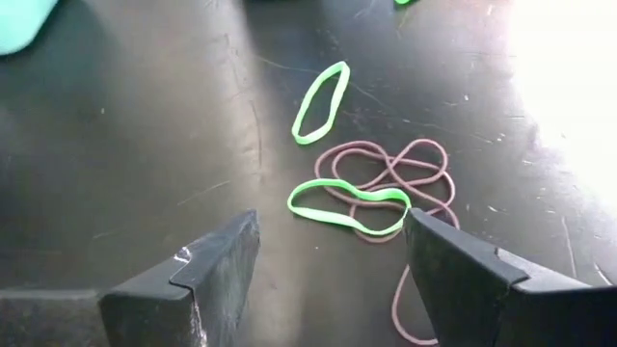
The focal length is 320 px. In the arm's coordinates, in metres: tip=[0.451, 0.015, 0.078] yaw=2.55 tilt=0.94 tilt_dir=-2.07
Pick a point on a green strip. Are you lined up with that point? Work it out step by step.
Green strip: pixel (339, 67)
Going straight down, the gripper lands at: (346, 284)
Gap right in the image: about 0.006 m (measured in the arm's xy plane; from this camera angle, the point appears left of the landing spot)
Gap up in the image: about 0.169 m
Image right, in the arm's axes = (cos(yaw), sin(yaw)) = (cos(2.55), sin(2.55)) = (-0.830, 0.558)
Image up, in the arm's axes = (-sin(yaw), cos(yaw)) = (-0.558, -0.830)
Move = gap right * image right + gap up * image up = 0.006 * (-0.830, 0.558) + 0.169 * (-0.558, -0.830) = (-0.099, -0.137) m
New position = tip + move = (0.451, 0.015) + (-0.099, -0.137) = (0.352, -0.122) m
Length of the move = sqrt((-0.099)^2 + (-0.137)^2) = 0.169 m
Lined up (within 0.02 m)? 0.169 >= 0.02, so no
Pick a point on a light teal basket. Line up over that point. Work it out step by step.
Light teal basket: pixel (29, 18)
Going straight down, the gripper lands at: (346, 284)
Gap right in the image: about -0.300 m
Gap up in the image: about 0.261 m
Image right, in the arm's axes = (cos(yaw), sin(yaw)) = (cos(2.55), sin(2.55)) = (-0.830, 0.558)
Image up, in the arm's axes = (-sin(yaw), cos(yaw)) = (-0.558, -0.830)
Move = gap right * image right + gap up * image up = -0.300 * (-0.830, 0.558) + 0.261 * (-0.558, -0.830) = (0.103, -0.384) m
New position = tip + move = (0.451, 0.015) + (0.103, -0.384) = (0.554, -0.369) m
Length of the move = sqrt(0.103^2 + (-0.384)^2) = 0.398 m
Lined up to begin with (within 0.02 m)? 0.398 >= 0.02, so no
